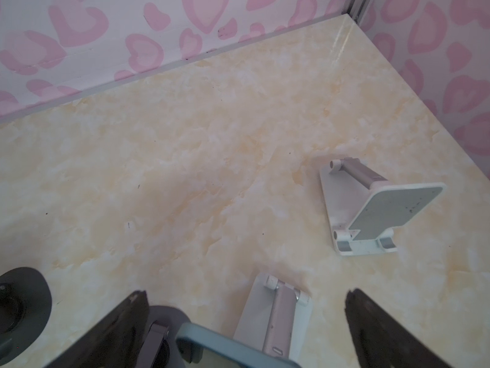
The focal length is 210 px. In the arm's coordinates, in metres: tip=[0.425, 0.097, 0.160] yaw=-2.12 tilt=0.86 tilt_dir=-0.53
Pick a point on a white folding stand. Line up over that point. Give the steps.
White folding stand: pixel (370, 206)
Spot straight below the gripper: (245, 286)
Offset right in the picture: about 0.111 m
Offset up in the picture: about 0.063 m
Picture right, in the arm's axes = (cos(yaw), sin(yaw)) = (cos(-2.12), sin(-2.12)) = (-0.522, -0.853)
Picture up, in the arm's axes = (-sin(yaw), cos(yaw)) = (0.853, -0.522)
Move = offset right * picture right + offset up * picture up = 0.111 * (-0.522, -0.853) + 0.063 * (0.853, -0.522) = (-0.004, -0.128) m
Target = tip + move = (0.425, 0.097) + (-0.004, -0.128) = (0.421, -0.031) m
Length of the move = sqrt((-0.004)^2 + (-0.128)^2) = 0.128 m
Lined up before moving (within 0.02 m)? 0.128 >= 0.02, so no
